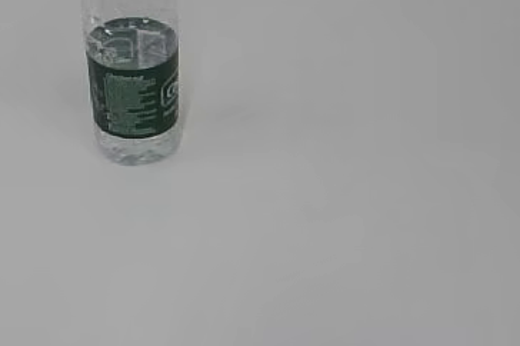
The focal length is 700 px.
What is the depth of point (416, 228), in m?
0.451
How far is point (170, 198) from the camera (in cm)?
46.9
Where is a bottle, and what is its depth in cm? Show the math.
Location: (133, 69)
Edges: (88, 64), (179, 61)
Apparent size = sqrt((179 - 88)**2 + (64 - 61)**2) = 91 px
Physical size ~ 5.7 cm
Depth = focal length * physical size / apparent size = 700 * 5.7 / 91 = 43.8 cm
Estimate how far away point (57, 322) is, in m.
0.405
